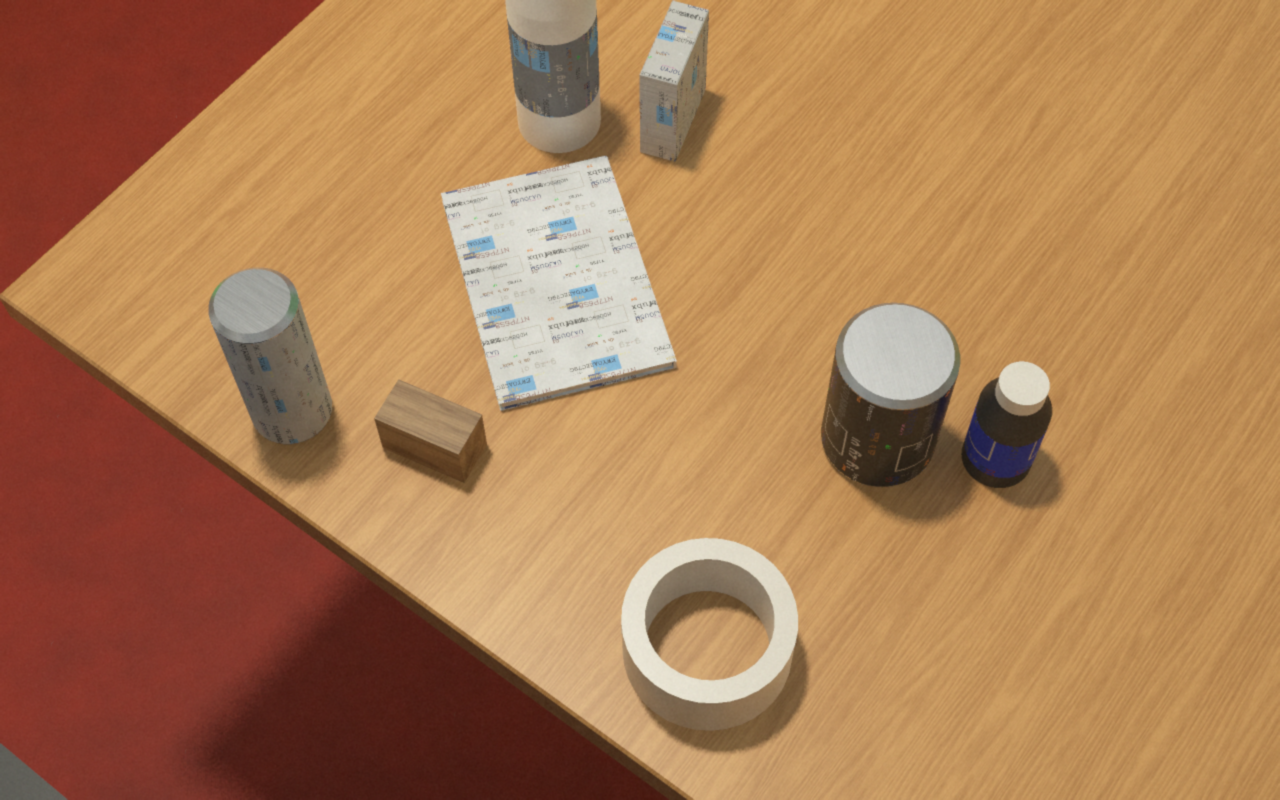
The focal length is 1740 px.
Estimate depth: the book @ (x=556, y=283). No need to be exact. Spell it out.
Answer:
One hundred seventeen centimetres
What's the distance to the point at (x=185, y=238) from the camera position? No need to be exact. Spell it out.
Answer:
One hundred twenty centimetres
Guess how far the block @ (x=431, y=430) is from the lens. No need to be exact. Spell it out.
Answer:
One hundred eight centimetres
